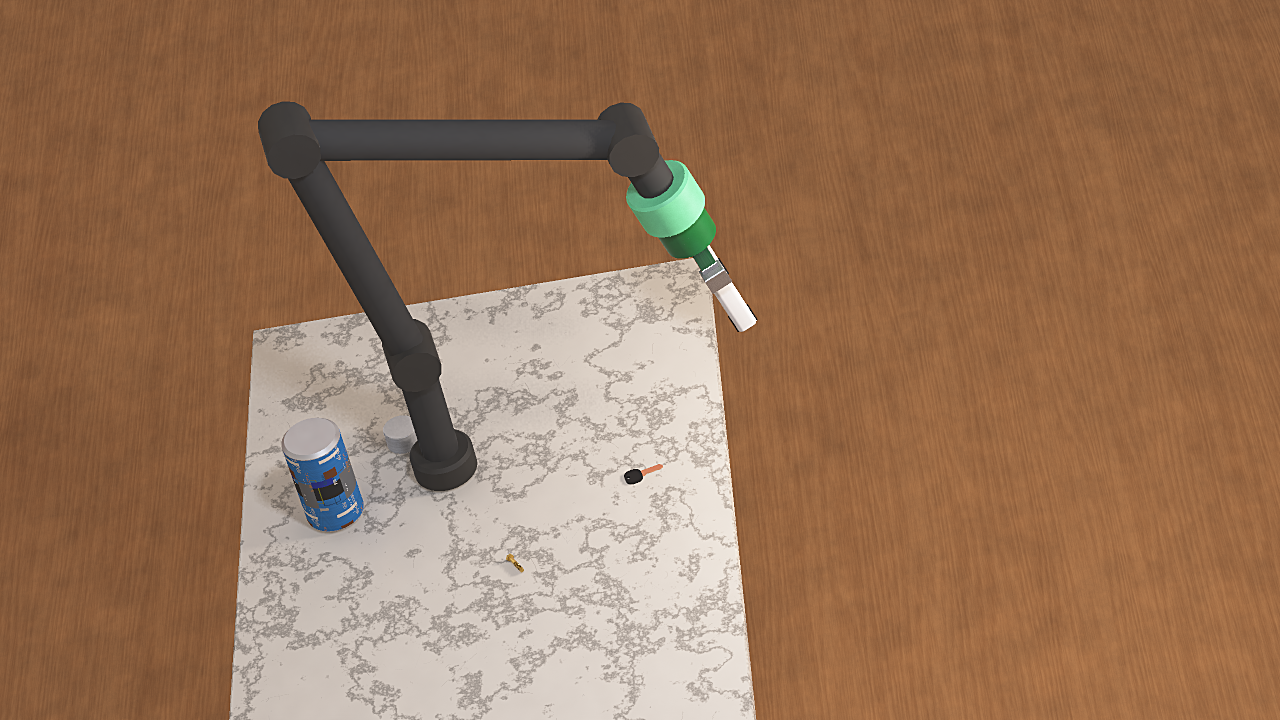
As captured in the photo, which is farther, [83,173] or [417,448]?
[83,173]

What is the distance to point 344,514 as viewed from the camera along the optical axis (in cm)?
343.8

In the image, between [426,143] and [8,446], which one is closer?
[426,143]

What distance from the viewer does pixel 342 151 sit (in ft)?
10.344

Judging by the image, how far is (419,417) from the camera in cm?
341.1

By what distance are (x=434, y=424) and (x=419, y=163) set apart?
70.18 inches

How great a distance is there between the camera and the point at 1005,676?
162.43 inches

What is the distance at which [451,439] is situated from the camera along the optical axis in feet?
11.310

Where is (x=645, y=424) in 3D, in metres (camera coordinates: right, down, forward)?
(0.006, 0.073, 3.494)

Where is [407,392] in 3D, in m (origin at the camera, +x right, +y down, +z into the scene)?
(-0.255, 0.036, 3.389)

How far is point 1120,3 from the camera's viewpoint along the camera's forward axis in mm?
5138

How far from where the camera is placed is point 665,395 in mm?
3523

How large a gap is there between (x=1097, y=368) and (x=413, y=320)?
1.493m

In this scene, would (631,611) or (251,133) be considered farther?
(251,133)

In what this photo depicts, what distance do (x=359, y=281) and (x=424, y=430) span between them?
23.4 centimetres

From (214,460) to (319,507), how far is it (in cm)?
131.5

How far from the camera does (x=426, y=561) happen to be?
339.5 centimetres
